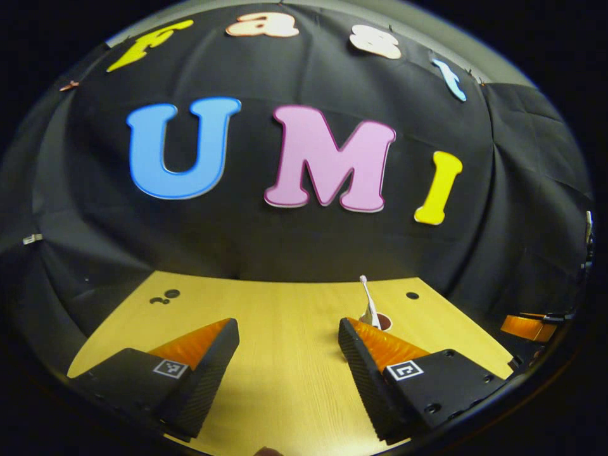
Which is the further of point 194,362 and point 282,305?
point 282,305

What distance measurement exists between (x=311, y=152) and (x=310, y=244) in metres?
0.295

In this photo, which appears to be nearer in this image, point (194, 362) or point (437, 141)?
point (194, 362)

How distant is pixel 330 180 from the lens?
50.3 centimetres

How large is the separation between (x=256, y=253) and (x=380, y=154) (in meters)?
0.472

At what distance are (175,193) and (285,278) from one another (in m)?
0.446

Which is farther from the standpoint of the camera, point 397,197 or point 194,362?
point 397,197

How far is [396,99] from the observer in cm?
42.6

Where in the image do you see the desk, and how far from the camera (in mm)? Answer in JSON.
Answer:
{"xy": [279, 310], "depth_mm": 540}

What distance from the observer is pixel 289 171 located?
0.480m

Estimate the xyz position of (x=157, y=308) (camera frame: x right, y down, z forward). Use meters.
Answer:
(-0.426, 0.266, 0.435)

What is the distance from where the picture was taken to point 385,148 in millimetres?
481

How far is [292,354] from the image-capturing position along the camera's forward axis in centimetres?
37.7

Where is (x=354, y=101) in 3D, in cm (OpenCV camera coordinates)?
(13.9, -37.4, 42.2)

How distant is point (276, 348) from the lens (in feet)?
1.291

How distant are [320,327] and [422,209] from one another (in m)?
0.528

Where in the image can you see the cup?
[383, 322]

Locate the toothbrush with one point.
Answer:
[367,293]

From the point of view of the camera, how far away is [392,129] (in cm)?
46.3

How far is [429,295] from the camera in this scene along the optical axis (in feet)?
2.153
